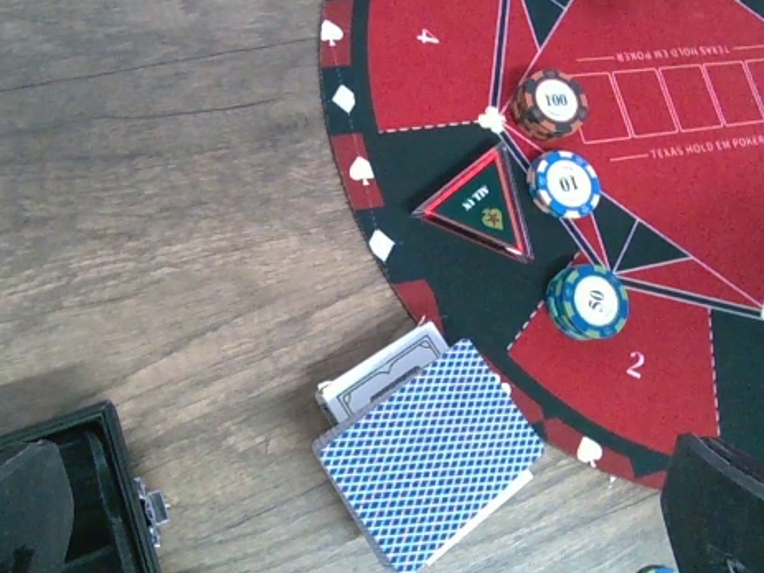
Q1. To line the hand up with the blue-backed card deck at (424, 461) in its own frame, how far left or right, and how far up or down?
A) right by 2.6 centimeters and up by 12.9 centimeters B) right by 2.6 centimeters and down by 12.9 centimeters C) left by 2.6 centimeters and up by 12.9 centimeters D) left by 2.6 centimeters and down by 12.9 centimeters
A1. B)

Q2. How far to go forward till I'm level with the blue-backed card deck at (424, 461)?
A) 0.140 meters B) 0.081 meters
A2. A)

